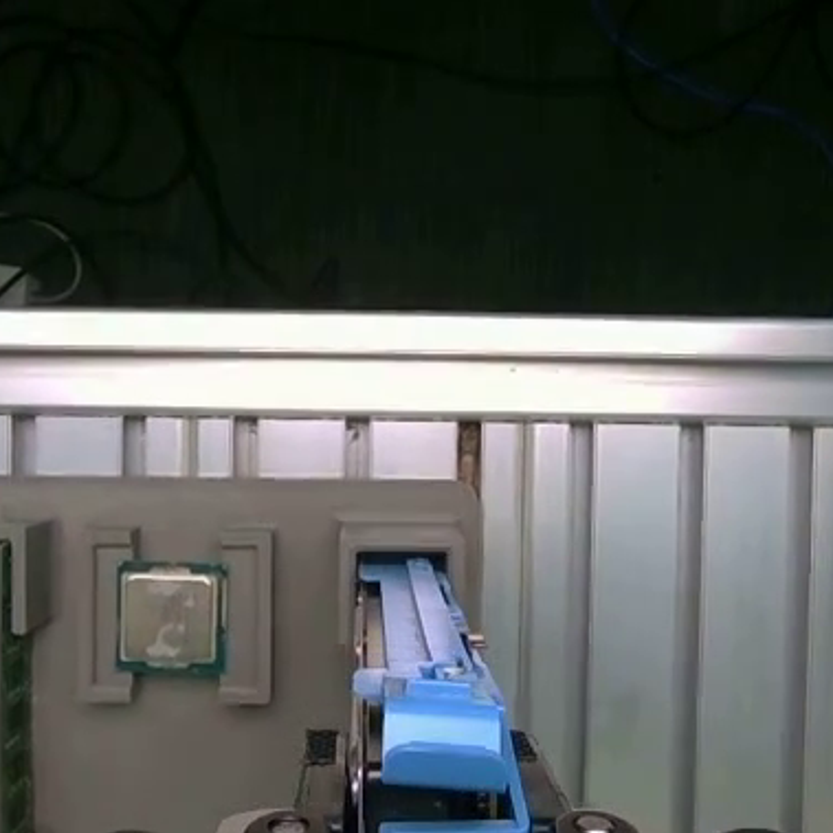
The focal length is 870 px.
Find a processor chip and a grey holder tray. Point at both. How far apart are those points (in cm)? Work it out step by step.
Processor chip: pixel (172, 620), depth ≈ 29.1 cm
Grey holder tray: pixel (273, 526), depth ≈ 30.2 cm
Difference in the image plane ≈ 4.5 cm
Depth difference = 30.2 - 29.1 = 1.1 cm
Distance = √(difference in the image plane² + depth difference²) = √(4.5² + 1.1²) = 4.6 cm
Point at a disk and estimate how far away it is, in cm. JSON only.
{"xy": [414, 625], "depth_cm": 18.3}
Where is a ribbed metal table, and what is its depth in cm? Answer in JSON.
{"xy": [776, 616], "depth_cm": 31.3}
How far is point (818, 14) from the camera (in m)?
1.128
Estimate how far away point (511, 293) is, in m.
1.137
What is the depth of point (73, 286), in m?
1.143
